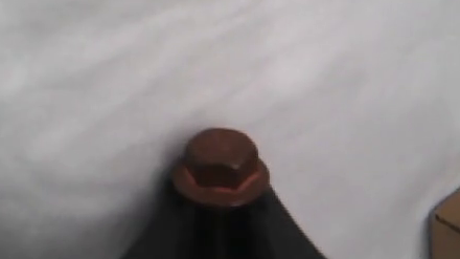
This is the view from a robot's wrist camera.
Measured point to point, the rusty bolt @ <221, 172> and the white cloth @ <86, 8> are 0.039 metres apart.
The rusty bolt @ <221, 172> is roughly 0.018 metres across.
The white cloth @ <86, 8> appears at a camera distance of 0.091 metres.
